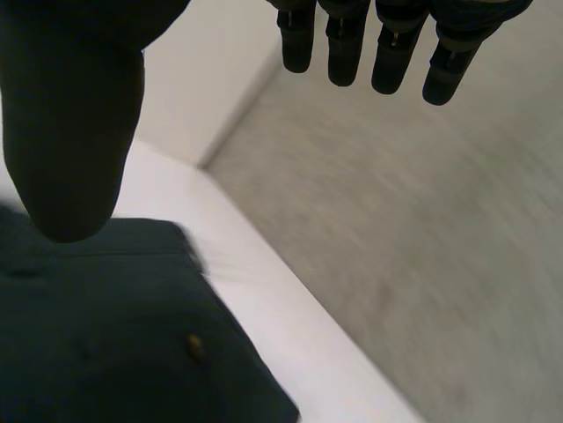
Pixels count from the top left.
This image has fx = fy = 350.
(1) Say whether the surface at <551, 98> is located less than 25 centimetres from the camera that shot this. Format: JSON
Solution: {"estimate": false}
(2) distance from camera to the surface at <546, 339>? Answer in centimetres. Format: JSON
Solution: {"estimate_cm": 48.6}
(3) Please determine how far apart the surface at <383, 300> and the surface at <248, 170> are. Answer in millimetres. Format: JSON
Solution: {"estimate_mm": 456}
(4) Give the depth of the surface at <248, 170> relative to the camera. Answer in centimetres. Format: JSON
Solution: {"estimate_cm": 88.6}
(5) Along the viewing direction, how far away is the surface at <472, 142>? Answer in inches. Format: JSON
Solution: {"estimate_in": 23.6}
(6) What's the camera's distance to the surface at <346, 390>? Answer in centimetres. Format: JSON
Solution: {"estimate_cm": 46.5}
